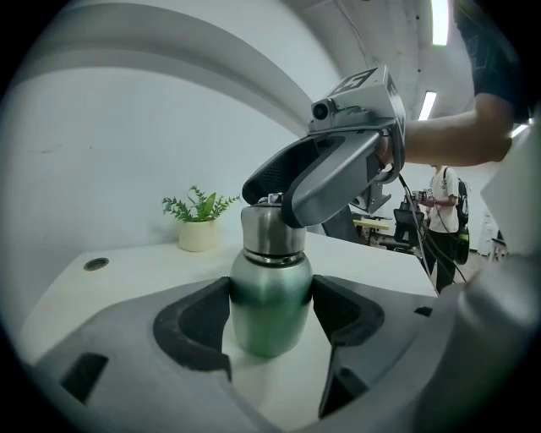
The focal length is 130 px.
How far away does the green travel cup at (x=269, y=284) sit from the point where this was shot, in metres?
Roughly 0.067 metres.
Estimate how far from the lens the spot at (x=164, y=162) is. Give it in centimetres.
29.8 centimetres.
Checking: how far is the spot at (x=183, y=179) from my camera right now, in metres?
Estimated at 0.349 metres.
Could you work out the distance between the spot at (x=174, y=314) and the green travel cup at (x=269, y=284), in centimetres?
Close to 4.9 centimetres.
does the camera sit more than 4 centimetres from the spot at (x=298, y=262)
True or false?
True.
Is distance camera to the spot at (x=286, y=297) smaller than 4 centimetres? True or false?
False.
